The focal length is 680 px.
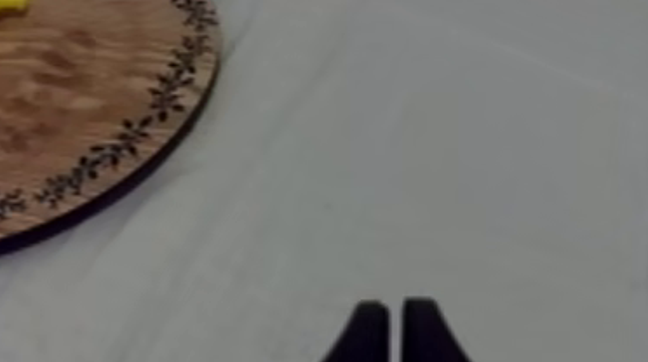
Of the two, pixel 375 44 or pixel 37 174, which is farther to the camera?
pixel 375 44

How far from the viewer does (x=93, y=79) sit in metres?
0.392

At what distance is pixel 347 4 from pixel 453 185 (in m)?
0.177

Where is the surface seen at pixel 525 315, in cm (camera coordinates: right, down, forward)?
(9.7, 6.6, 31.4)

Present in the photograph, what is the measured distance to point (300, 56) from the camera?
0.429m

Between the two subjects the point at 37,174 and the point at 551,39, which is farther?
the point at 551,39

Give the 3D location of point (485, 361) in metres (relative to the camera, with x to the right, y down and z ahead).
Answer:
(0.072, 0.082, 0.295)

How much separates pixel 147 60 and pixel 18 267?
0.515 feet

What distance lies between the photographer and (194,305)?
0.301m

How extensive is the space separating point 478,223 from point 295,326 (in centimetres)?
11.6

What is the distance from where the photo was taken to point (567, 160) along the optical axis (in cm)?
39.1

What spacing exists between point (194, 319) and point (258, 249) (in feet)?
0.163

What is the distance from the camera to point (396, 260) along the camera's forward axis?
1.081 ft

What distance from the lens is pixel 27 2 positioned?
443 mm

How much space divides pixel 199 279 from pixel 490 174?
17.2 centimetres

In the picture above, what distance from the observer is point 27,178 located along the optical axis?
33.5cm

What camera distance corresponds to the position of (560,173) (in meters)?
0.384

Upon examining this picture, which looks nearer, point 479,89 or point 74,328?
point 74,328

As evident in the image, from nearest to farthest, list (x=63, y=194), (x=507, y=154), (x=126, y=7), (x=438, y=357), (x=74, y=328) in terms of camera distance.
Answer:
1. (x=438, y=357)
2. (x=74, y=328)
3. (x=63, y=194)
4. (x=507, y=154)
5. (x=126, y=7)

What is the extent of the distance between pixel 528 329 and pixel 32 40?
0.353 meters

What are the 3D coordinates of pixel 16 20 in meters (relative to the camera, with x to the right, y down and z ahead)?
(-0.218, -0.112, 0.432)

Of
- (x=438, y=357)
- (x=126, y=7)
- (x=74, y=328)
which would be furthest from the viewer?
(x=126, y=7)

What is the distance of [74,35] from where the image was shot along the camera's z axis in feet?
1.378
